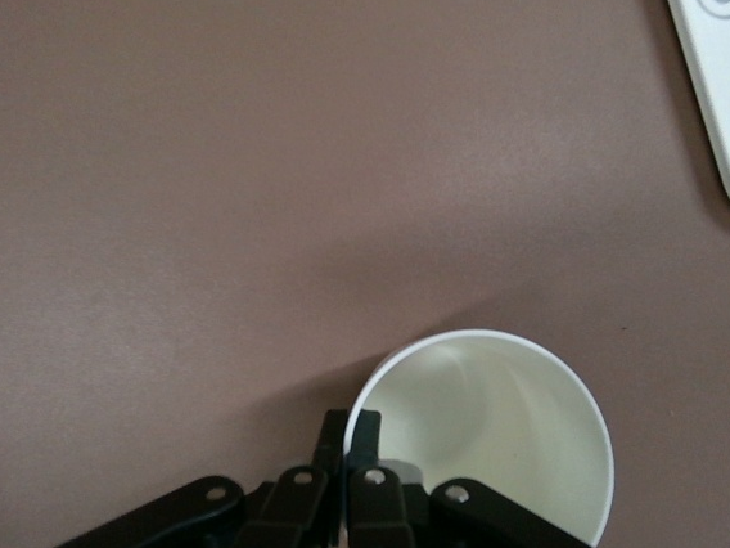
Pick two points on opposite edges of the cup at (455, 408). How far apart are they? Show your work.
Real span ≈ 7.4 cm
Edges: (368, 379), (612, 460)
Span in pixels = √((612 − 368)² + (460 − 379)²) = 257 px
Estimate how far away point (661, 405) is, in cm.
24.5
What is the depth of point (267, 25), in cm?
22.7
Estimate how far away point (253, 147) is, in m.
0.22
